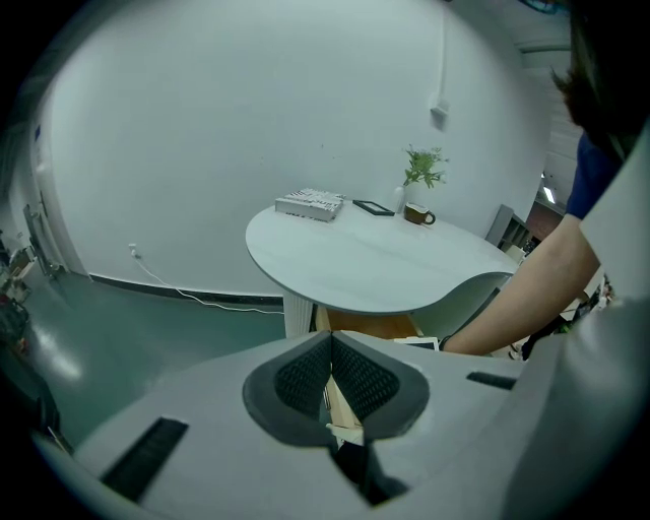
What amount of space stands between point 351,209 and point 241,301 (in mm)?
930

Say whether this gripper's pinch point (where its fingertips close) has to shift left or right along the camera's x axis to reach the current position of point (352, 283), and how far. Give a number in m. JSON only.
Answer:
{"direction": "right", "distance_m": 0.030}

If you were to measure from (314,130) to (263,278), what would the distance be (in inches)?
32.05

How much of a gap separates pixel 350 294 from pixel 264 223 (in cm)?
26.7

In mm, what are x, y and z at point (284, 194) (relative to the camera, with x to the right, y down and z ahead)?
(-186, -282, 635)

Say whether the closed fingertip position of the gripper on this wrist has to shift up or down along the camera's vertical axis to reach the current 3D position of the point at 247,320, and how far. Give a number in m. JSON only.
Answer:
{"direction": "down", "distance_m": 0.356}

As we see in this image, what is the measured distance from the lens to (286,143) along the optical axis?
52.5 centimetres

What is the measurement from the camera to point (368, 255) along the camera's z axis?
296mm

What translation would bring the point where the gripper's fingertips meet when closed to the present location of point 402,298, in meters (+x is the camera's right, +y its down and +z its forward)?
(0.103, 0.005, 0.098)

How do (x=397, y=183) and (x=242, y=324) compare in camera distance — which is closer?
(x=397, y=183)

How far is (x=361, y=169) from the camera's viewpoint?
24.43 inches

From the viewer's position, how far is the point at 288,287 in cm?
19.7

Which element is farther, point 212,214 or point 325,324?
point 212,214

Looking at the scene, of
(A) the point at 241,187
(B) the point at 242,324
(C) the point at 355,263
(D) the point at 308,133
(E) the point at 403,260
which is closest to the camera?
(C) the point at 355,263

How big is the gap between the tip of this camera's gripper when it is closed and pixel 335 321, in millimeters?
334

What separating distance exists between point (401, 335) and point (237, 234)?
0.803 m

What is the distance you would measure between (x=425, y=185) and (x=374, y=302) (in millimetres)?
816

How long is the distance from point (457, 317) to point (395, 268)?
78.3 cm

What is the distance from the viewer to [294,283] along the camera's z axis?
8.01 inches

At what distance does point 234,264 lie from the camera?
797mm

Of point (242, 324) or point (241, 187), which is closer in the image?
point (241, 187)

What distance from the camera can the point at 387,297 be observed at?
0.678ft

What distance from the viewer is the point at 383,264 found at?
276 millimetres

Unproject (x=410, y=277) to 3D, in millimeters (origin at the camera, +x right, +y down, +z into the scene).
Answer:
(150, 35, 254)

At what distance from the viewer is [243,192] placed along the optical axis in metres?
0.600

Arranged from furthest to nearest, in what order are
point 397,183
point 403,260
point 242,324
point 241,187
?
point 242,324
point 397,183
point 241,187
point 403,260

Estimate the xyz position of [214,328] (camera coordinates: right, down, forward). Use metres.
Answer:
(-0.708, 0.445, 0.791)
